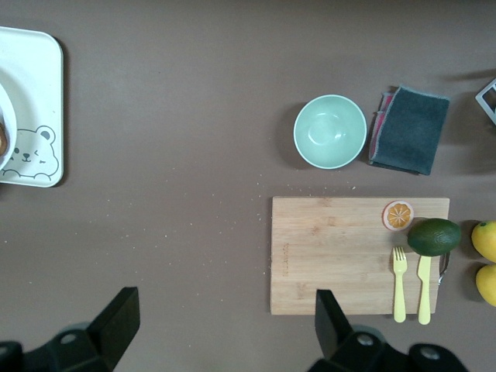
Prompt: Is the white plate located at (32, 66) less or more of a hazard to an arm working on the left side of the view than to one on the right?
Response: more

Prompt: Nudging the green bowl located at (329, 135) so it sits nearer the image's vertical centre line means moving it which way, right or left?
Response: left

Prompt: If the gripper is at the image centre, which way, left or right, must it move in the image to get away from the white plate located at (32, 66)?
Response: right

